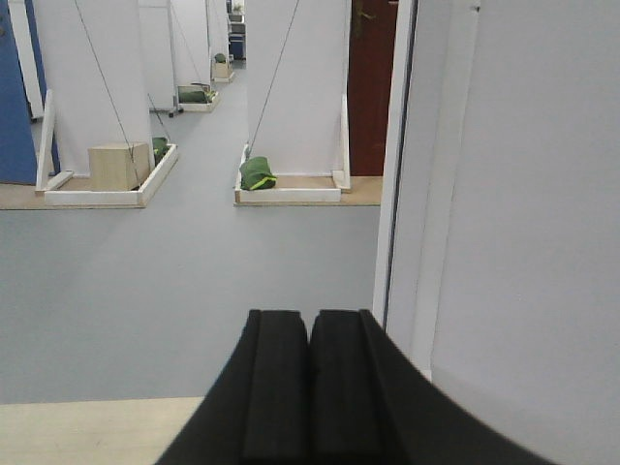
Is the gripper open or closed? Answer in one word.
Closed

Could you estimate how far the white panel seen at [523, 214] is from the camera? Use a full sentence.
The white panel seen at [523, 214] is at a depth of 53 cm.

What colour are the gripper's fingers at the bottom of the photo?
Black

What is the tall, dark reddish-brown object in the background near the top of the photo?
It looks like a wooden door.

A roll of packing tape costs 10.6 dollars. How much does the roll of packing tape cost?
The roll of packing tape costs 10.6 dollars.

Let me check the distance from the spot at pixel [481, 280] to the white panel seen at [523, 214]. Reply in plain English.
Straight-line distance, the spot at pixel [481, 280] to the white panel seen at [523, 214]: 12 cm.

